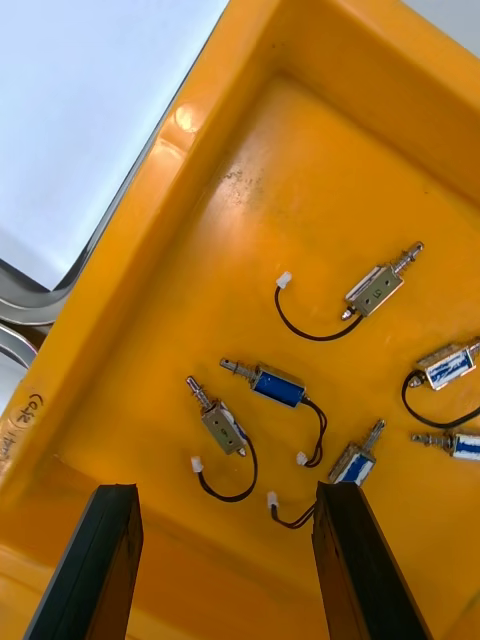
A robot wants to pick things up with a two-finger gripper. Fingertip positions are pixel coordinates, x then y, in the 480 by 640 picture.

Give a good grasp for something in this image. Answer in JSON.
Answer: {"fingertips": [[194, 432], [245, 399]]}

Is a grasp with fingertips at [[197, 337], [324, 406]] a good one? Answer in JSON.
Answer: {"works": true}

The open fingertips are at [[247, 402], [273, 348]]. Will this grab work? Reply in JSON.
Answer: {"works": true}

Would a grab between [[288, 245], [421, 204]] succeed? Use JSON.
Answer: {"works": false, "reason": "misses"}

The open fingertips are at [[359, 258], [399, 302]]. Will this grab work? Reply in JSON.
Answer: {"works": true}

